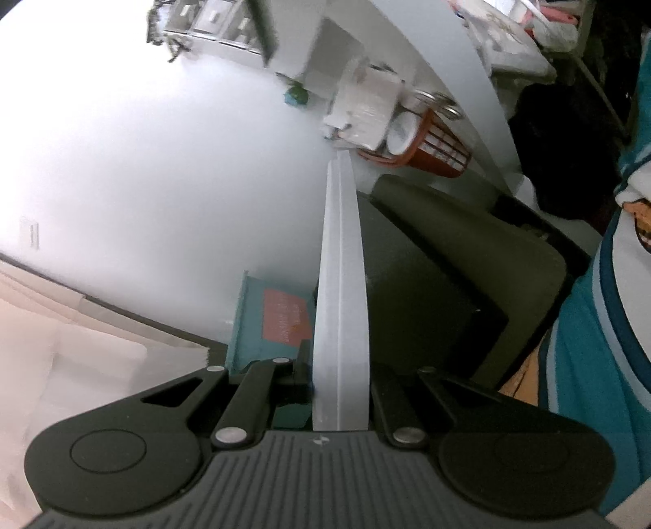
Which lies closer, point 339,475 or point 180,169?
point 339,475

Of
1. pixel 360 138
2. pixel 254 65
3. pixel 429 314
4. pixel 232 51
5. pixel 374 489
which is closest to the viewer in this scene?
pixel 374 489

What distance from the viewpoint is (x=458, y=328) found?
203 mm

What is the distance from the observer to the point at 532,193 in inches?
14.28

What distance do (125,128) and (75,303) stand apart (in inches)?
17.67

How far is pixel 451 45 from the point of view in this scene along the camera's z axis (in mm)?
114

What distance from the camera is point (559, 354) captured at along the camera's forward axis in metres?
0.137

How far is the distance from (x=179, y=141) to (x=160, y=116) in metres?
0.068

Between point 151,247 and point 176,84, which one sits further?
point 151,247

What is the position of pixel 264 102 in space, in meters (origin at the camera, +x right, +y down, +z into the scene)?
(-0.104, -0.317, 0.485)

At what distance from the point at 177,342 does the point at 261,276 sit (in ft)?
0.885

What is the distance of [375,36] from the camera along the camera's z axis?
4.36 inches

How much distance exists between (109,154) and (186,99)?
0.209 meters

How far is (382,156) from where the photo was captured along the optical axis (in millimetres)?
336

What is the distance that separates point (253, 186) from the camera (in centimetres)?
56.1

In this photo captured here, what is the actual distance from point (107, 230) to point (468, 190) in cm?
78.5

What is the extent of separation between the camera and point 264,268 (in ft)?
2.121

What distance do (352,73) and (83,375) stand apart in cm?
69.5

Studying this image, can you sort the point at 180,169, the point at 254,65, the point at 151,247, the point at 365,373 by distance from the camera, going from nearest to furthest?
the point at 365,373
the point at 254,65
the point at 180,169
the point at 151,247

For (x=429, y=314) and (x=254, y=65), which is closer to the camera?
(x=429, y=314)

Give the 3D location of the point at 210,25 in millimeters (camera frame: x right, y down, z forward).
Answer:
(-152, -343, 289)

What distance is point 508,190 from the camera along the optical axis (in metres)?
0.366

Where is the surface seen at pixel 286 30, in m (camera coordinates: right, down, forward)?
(-0.022, -0.155, 0.145)
